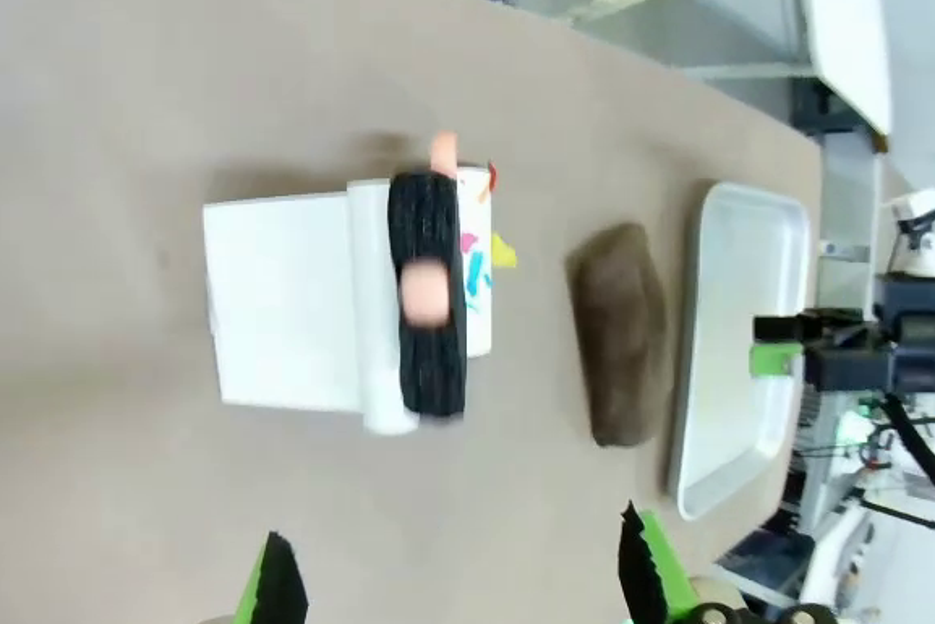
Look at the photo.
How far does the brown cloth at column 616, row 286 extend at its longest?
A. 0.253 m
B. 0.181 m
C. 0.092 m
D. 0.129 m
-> B
